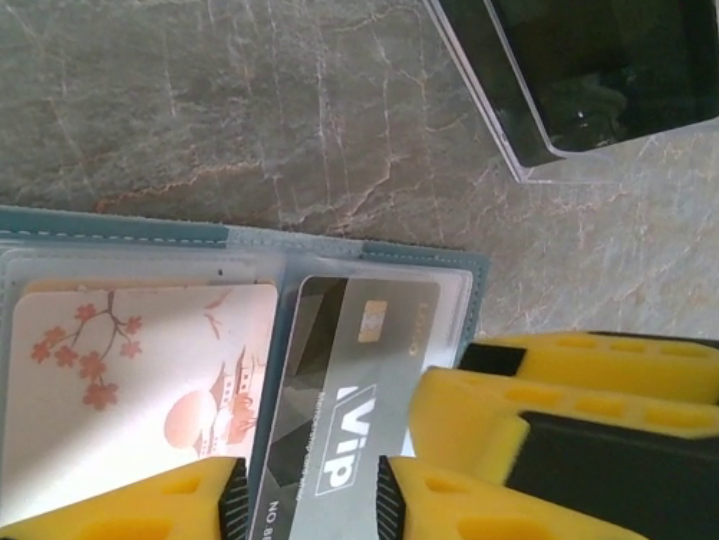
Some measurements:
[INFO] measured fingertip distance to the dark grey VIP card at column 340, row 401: 5.1 centimetres
